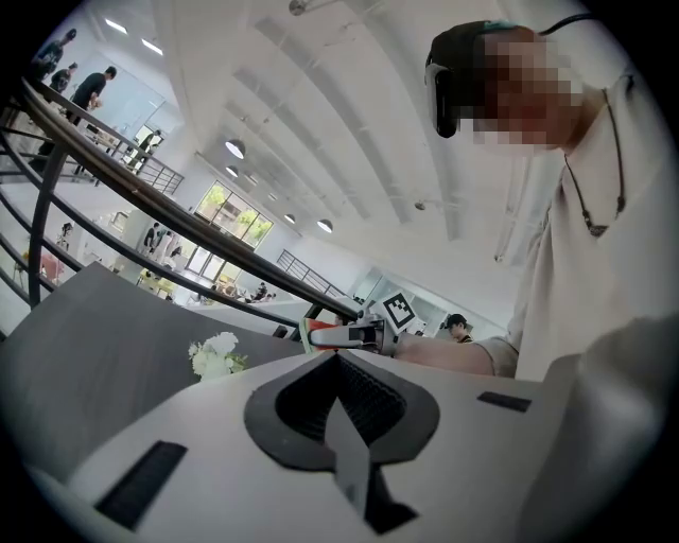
Measured from the camera, the watermelon located at (315, 325) is 25.0 centimetres away.
From the camera's viewpoint, the closer of the spot at (288, 384) and the spot at (403, 209) is the spot at (288, 384).
The spot at (387, 323) sits 25.1 centimetres from the camera.
From the watermelon located at (315, 325) to the spot at (414, 367) it is 19.3 centimetres.
In this photo, of the spot at (414, 367) and the spot at (445, 355), the more distant one is the spot at (445, 355).
Measured from the camera, the spot at (369, 389) is 7.1 centimetres away.
The z-distance from the camera to the spot at (424, 158) is 190.2 centimetres.
